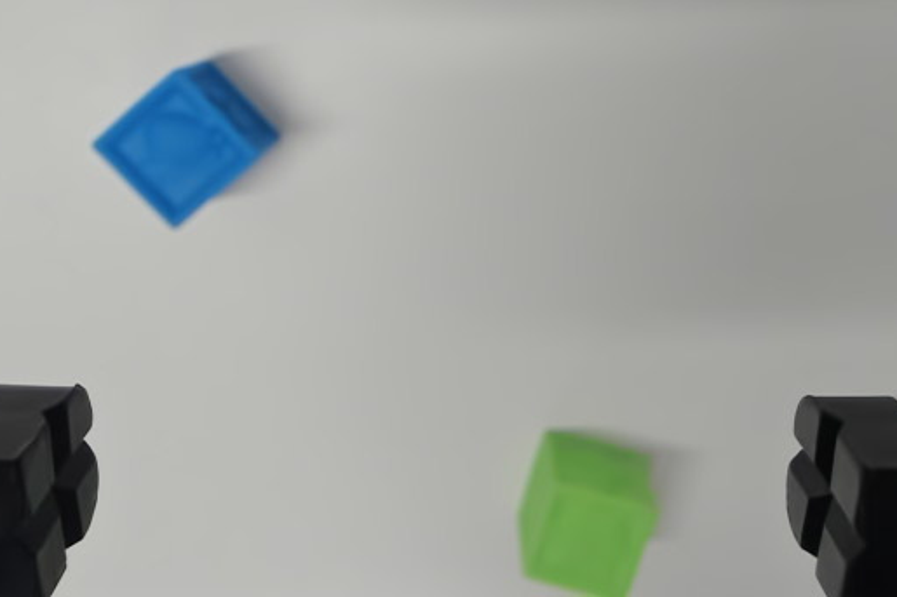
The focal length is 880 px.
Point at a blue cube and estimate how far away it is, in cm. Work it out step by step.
Position in the image: (183, 143)
Edges: (134, 189), (241, 91)
Apparent span = sqrt((241 - 134)^2 + (189 - 91)^2) = 145 px
True span: about 7.1 cm
Distance from the camera = focal length * true span / apparent span = 880 * 7.1 / 145 = 43.1 cm
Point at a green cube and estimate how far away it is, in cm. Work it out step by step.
Position in the image: (587, 516)
Edges: (523, 495), (652, 532)
Apparent span = sqrt((652 - 523)^2 + (532 - 495)^2) = 134 px
True span: about 7.1 cm
Distance from the camera = focal length * true span / apparent span = 880 * 7.1 / 134 = 46.6 cm
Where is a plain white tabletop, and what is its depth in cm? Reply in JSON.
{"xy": [622, 108], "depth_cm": 44.7}
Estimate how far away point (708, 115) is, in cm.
44.7
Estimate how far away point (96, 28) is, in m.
0.445
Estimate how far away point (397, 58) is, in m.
0.445
